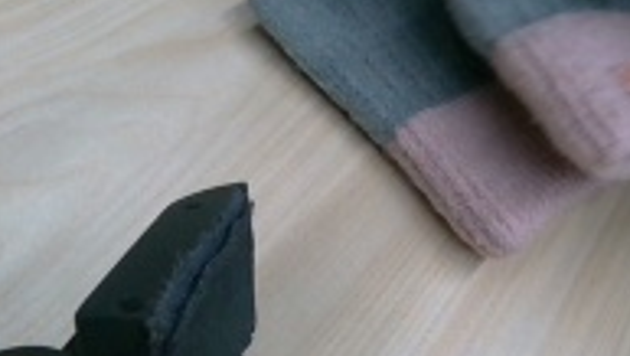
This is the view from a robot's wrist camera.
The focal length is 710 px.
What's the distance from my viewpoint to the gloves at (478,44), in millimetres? around 209 mm
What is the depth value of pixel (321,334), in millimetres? around 189 mm
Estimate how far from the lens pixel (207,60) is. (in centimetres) around 22.5 cm
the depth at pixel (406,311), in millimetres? around 201 mm
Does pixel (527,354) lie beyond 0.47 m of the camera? nope
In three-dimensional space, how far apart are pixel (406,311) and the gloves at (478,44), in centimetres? around 8.2 cm
